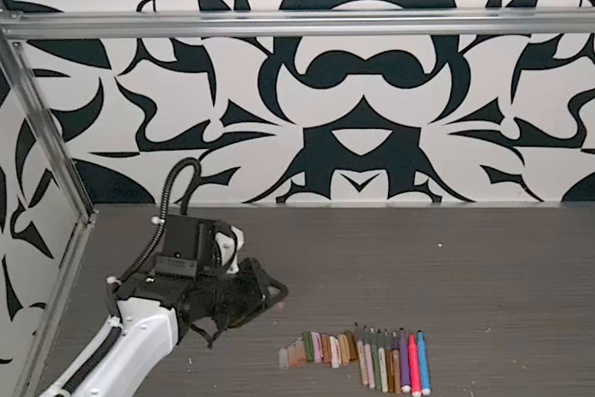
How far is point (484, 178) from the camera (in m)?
1.222
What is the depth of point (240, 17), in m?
0.952
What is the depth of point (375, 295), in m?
1.094
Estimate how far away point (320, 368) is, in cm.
99.1
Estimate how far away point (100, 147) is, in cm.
114.6
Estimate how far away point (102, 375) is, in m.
0.509
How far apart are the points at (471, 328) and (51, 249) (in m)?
0.829
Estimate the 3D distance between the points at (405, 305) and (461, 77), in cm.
42.7
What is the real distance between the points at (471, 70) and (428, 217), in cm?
33.5
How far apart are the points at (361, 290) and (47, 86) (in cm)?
67.8
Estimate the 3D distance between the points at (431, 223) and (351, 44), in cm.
43.0
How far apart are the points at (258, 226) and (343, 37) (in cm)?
43.8
